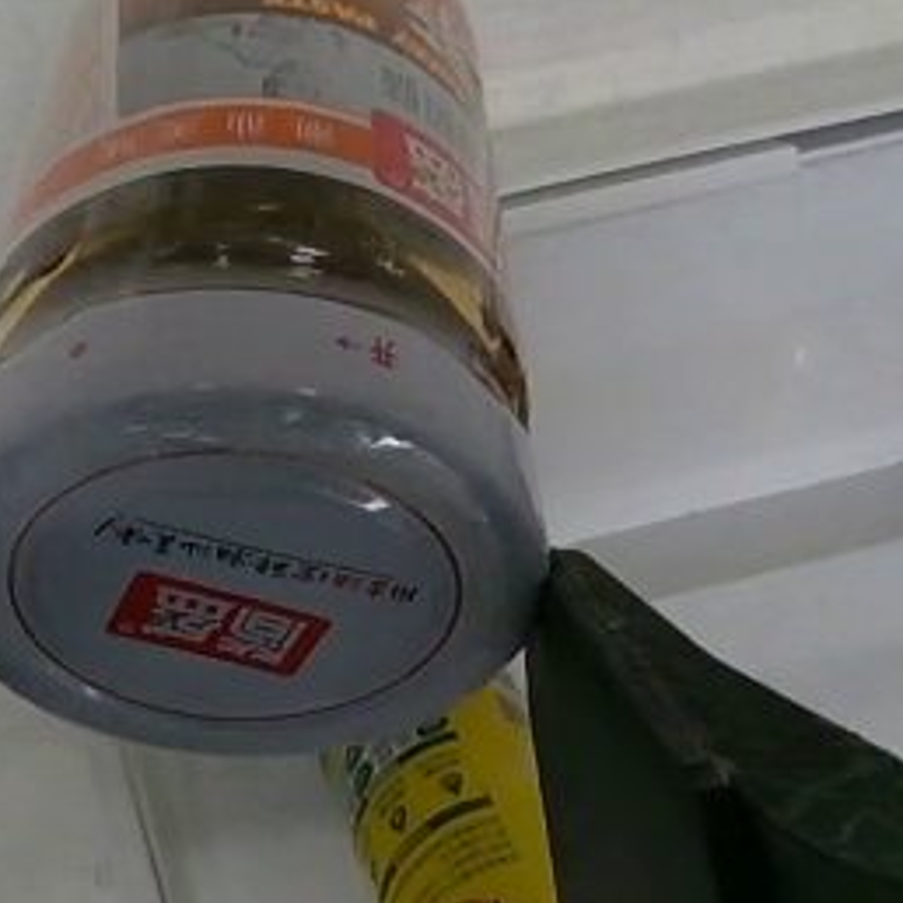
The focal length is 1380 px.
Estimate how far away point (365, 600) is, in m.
0.130
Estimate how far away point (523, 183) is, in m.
0.227
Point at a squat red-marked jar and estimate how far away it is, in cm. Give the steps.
Position in the image: (264, 201)
Edges: (1, 261), (528, 392)
Size in pixels = √((528 − 1)² + (392 − 261)²) = 543 px
True size ≈ 5.5 cm
Depth = focal length × true size / size in pixels = 1380 × 5.5 / 543 = 14.0 cm
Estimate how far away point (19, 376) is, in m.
0.125
